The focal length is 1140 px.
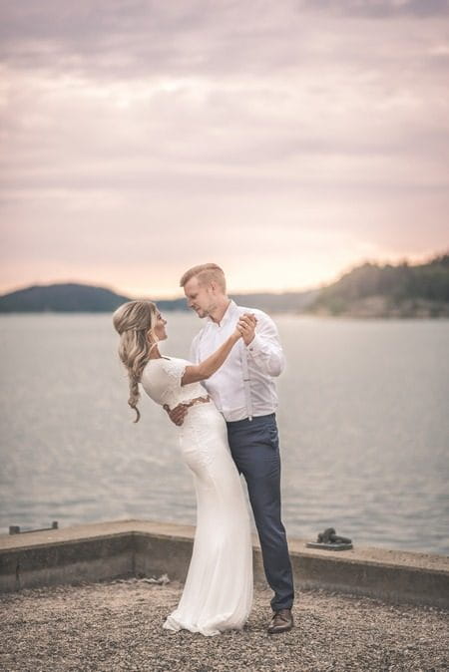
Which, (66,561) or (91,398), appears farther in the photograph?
(91,398)

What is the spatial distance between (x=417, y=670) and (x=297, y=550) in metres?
2.35

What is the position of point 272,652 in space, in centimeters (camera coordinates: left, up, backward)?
(-27, -179, -644)

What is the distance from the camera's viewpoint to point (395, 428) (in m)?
43.8

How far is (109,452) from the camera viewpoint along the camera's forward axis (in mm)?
35750

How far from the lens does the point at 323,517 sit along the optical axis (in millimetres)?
21891

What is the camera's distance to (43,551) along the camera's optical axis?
846cm

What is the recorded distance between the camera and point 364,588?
8.00 m

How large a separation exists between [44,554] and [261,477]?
2.33 m

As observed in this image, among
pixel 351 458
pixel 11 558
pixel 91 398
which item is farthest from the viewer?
pixel 91 398

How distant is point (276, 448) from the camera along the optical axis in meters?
7.03

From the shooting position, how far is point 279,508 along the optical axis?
7.10 m

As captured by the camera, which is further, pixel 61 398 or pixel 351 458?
pixel 61 398

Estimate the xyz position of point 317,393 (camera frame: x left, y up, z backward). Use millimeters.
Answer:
(-5196, -3196, -63406)

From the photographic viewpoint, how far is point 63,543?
857 centimetres

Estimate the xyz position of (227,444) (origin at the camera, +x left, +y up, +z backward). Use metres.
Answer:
(-0.02, -0.67, -7.06)

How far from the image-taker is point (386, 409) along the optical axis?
53.1m

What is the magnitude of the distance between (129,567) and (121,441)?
1208 inches

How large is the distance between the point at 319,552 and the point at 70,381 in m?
68.8

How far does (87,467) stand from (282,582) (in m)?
25.1

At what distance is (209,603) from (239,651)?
479mm

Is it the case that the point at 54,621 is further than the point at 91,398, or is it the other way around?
the point at 91,398

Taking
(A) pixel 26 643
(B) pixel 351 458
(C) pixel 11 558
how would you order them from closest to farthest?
(A) pixel 26 643
(C) pixel 11 558
(B) pixel 351 458
